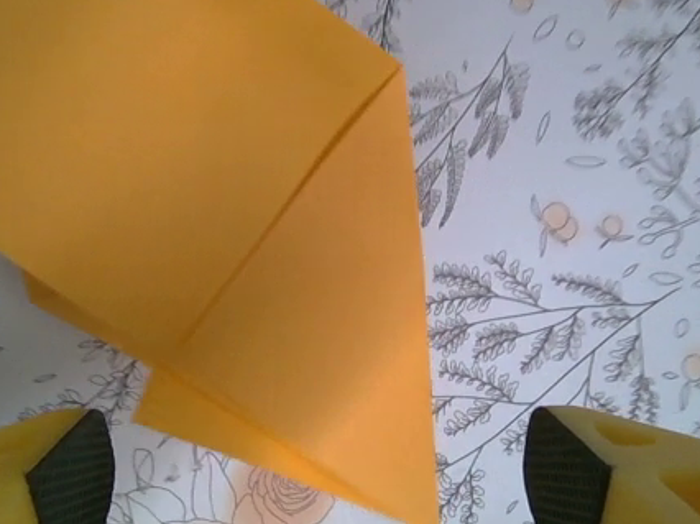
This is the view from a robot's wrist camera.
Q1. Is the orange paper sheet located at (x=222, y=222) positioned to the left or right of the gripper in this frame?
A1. Left.

